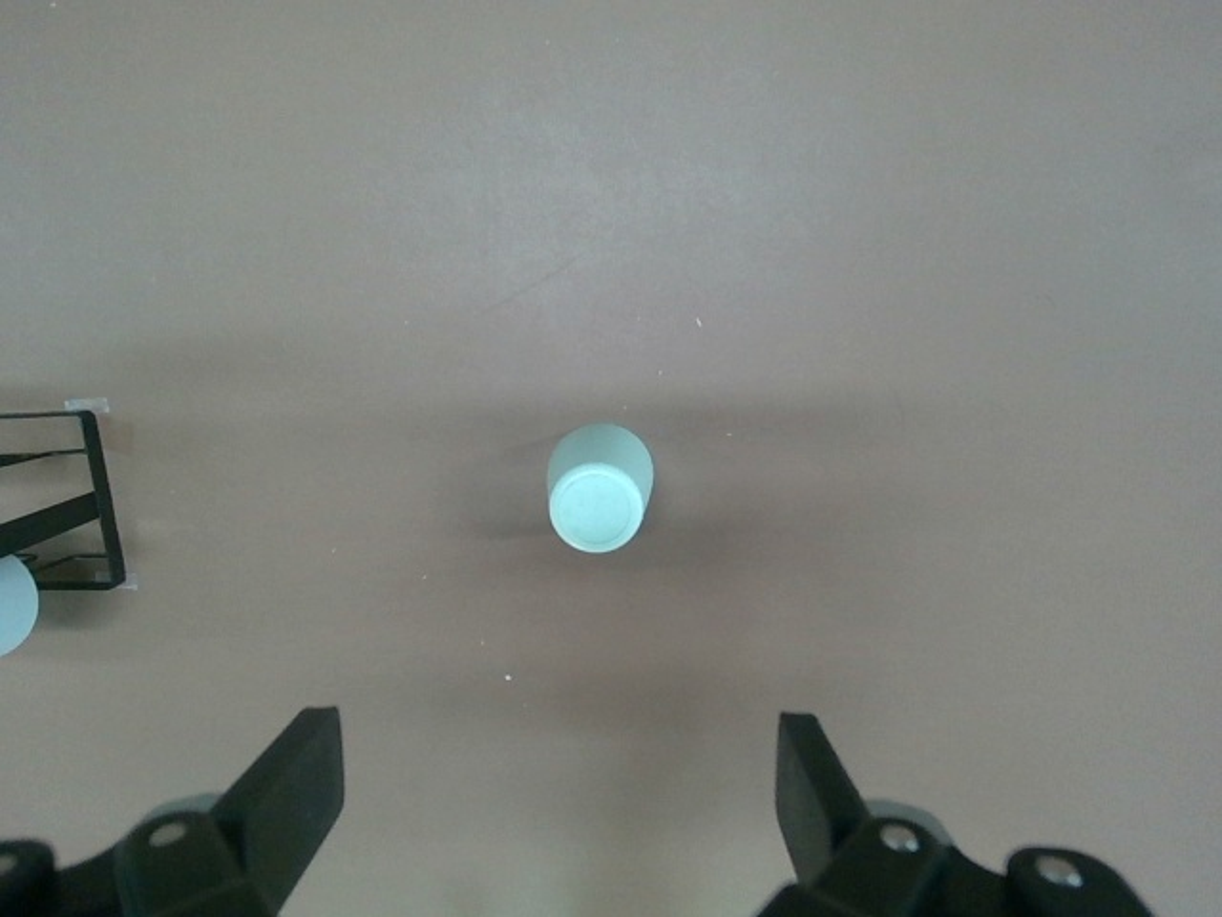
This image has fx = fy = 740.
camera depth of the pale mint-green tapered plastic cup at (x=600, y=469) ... 17 inches
